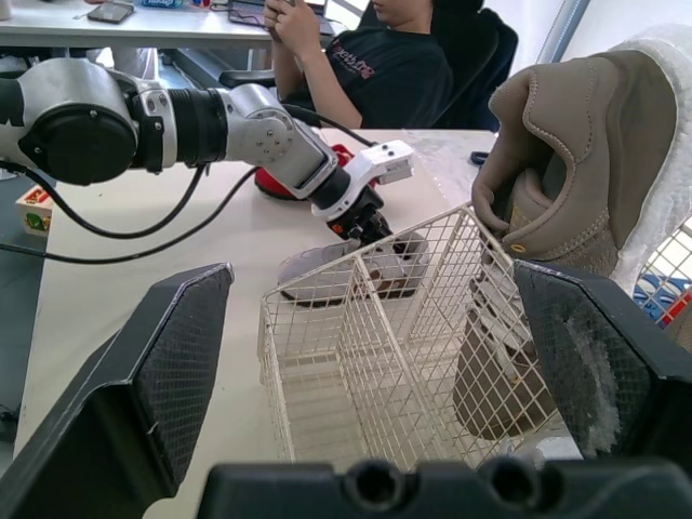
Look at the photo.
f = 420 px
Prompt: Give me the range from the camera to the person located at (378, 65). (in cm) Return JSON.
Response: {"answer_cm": 95.4}

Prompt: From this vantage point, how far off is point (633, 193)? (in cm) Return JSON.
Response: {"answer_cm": 20.3}

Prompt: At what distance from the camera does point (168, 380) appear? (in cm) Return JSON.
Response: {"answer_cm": 6.8}

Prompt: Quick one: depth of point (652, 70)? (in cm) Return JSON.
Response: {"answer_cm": 18.9}

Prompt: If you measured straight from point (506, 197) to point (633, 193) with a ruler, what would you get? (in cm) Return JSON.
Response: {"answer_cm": 7.0}

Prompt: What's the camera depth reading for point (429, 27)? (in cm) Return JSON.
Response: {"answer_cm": 102.1}

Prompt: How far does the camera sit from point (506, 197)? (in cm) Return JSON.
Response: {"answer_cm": 25.9}

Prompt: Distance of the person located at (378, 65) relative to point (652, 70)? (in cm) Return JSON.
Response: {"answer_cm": 84.5}

